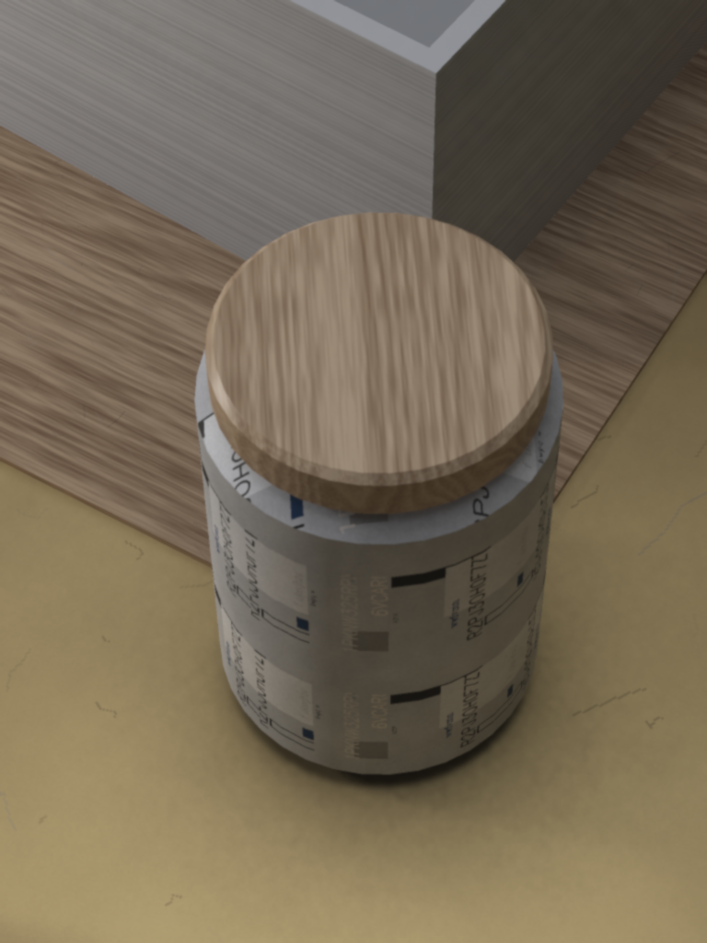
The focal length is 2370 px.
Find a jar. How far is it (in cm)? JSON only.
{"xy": [378, 487], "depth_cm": 52.2}
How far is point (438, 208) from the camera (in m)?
0.658
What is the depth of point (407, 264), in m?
0.555
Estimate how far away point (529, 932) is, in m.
0.606
